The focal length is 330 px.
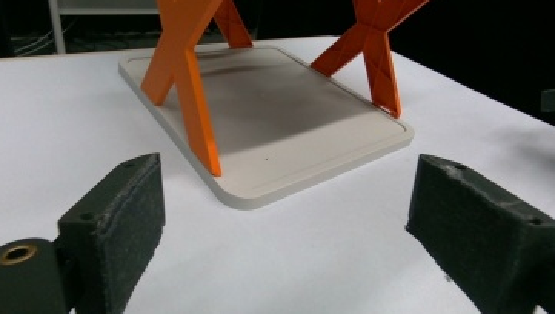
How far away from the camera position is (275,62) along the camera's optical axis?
17.89 inches

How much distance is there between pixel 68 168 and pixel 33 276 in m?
0.212

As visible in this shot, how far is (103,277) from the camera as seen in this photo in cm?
6.5

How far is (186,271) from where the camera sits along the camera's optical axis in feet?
0.625

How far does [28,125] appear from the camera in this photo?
0.857 feet

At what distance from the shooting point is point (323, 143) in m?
0.315

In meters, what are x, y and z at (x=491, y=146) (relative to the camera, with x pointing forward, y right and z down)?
(0.399, 0.247, -0.012)

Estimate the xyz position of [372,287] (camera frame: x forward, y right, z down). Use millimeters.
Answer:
(211, 59, 81)

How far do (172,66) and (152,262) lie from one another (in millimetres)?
140

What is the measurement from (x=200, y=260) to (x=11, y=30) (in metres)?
2.173

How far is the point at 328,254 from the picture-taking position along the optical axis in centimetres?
22.4

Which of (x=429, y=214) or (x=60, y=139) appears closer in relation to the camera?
(x=429, y=214)

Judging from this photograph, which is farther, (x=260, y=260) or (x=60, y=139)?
(x=60, y=139)

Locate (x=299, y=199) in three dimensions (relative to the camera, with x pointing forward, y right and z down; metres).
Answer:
(0.260, 0.016, 0.033)

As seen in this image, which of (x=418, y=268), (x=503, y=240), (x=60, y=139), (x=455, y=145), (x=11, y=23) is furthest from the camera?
(x=11, y=23)

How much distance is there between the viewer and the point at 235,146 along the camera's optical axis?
282mm

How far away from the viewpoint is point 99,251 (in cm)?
6.3

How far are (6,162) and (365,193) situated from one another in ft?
0.896

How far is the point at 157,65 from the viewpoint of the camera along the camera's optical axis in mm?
272

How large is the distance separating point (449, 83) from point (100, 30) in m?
2.149

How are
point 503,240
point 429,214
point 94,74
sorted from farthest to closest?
1. point 94,74
2. point 429,214
3. point 503,240

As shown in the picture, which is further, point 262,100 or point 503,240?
point 262,100

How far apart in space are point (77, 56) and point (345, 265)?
369 millimetres
